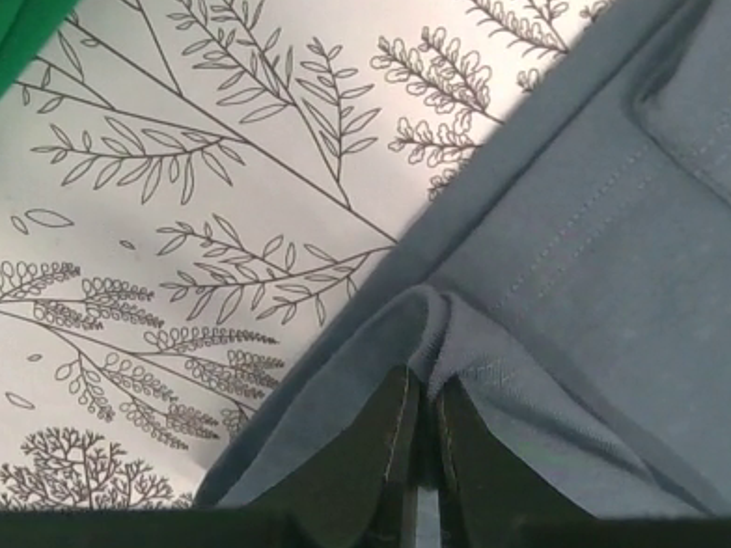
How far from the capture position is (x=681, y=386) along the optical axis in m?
0.168

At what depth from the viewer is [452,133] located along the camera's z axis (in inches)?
5.94

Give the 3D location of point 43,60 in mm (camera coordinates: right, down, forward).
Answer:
(-61, -41, 147)

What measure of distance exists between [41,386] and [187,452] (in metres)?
0.035

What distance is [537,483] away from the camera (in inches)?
3.39

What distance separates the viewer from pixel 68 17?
144 millimetres

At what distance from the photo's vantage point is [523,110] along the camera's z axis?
0.149m

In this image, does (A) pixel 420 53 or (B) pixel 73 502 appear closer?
(A) pixel 420 53

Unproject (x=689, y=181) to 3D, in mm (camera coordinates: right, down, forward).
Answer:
(69, -20, 150)

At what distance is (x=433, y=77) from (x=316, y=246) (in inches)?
1.69

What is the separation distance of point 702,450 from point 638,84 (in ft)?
0.299

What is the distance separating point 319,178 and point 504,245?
0.136 ft

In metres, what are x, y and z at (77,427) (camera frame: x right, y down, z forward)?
(-0.066, 0.036, 0.173)

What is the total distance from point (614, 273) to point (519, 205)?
0.089 feet

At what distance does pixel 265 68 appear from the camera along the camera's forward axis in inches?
5.79

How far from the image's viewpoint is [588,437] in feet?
0.555

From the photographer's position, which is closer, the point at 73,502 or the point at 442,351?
the point at 442,351

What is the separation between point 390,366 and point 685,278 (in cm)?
6.9

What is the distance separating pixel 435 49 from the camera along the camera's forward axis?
0.146 metres

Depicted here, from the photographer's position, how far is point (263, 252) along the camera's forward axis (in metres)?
0.159
